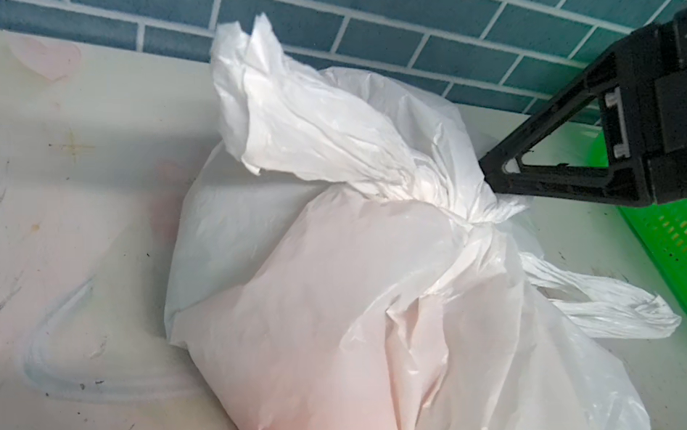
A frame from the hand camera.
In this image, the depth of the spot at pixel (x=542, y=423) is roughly 22 cm.
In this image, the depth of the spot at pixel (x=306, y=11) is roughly 50 cm.
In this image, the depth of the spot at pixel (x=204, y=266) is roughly 25 cm.
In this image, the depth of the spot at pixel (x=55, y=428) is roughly 22 cm.
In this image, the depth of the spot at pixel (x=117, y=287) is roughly 28 cm.
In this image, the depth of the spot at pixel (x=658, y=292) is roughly 54 cm.
